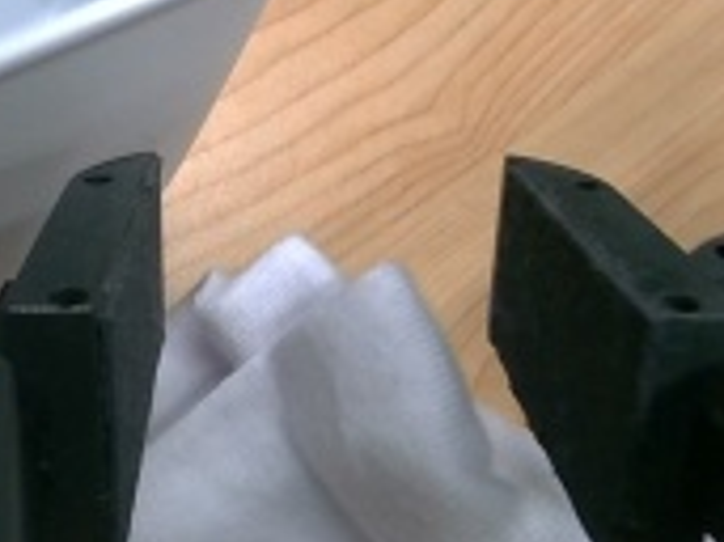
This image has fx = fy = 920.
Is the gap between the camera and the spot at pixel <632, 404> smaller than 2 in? No.
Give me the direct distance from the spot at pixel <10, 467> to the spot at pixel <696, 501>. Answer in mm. 59 mm or so.
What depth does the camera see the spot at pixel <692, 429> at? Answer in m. It's 0.084 m away.
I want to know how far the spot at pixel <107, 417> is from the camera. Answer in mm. Looks like 80 mm.
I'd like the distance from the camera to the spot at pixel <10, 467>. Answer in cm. 6.1 cm or so.
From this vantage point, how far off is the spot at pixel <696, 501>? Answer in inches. Estimated at 3.4 in.
